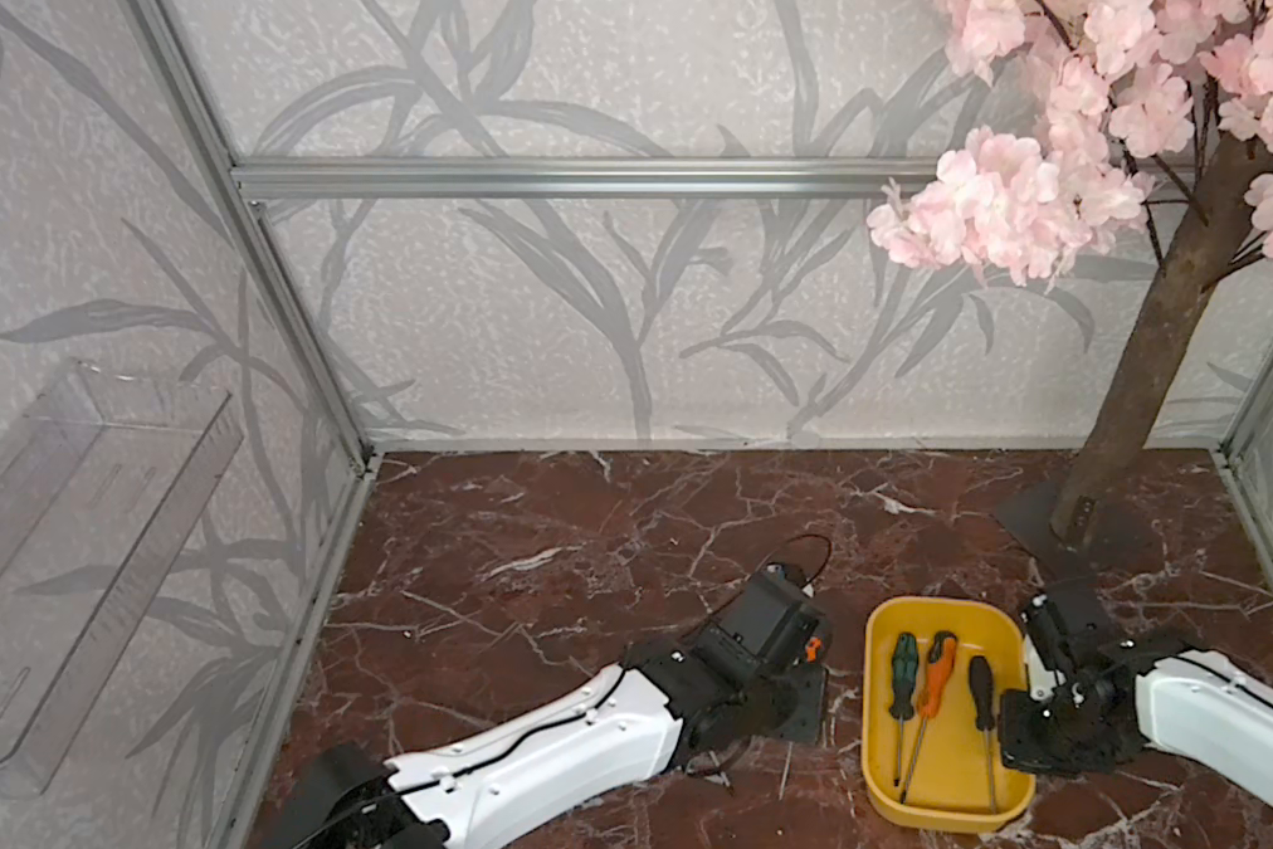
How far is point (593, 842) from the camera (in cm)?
89.4
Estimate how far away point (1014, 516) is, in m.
1.161
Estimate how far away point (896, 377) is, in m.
1.198
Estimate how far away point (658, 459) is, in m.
1.223
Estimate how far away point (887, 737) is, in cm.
96.1
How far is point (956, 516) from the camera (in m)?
1.161
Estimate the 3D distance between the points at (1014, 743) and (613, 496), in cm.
59.9
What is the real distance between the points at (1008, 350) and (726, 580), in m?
0.459
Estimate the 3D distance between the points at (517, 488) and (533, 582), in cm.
15.8
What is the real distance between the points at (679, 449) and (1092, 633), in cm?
65.3
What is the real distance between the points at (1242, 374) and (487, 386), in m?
0.970
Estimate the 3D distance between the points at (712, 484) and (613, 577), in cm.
18.9
